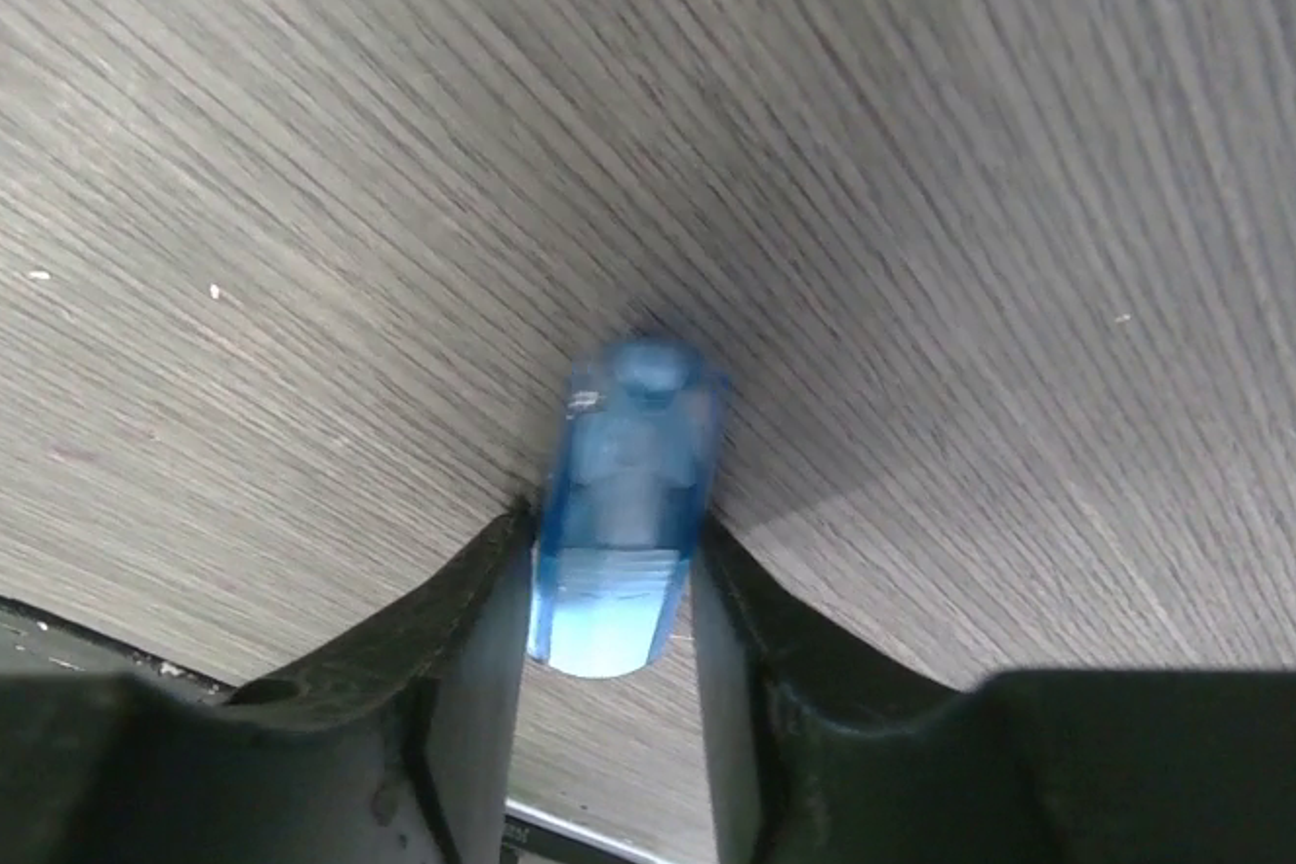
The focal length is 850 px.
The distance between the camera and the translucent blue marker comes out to 12.7 cm.
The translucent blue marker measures 2.5 cm across.
